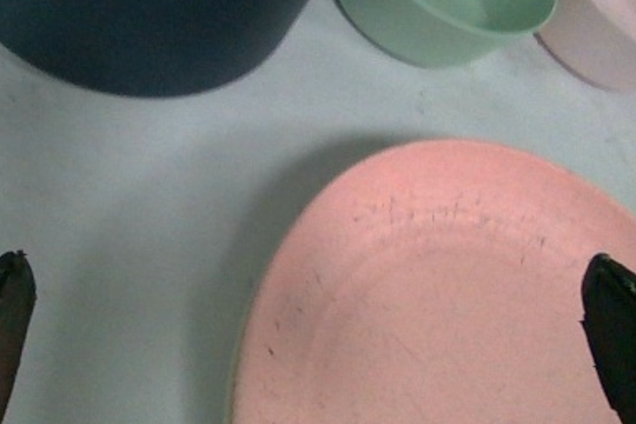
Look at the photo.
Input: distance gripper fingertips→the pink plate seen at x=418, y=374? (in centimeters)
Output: 16.4 cm
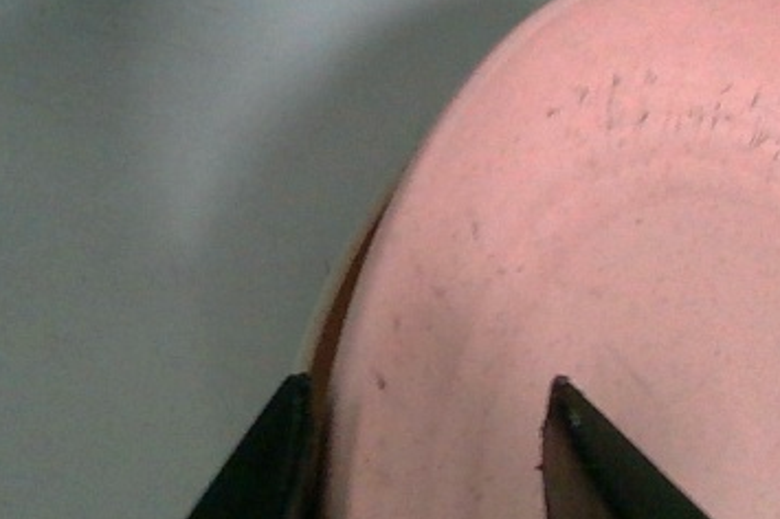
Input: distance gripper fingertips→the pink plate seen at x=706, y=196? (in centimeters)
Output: 10.5 cm
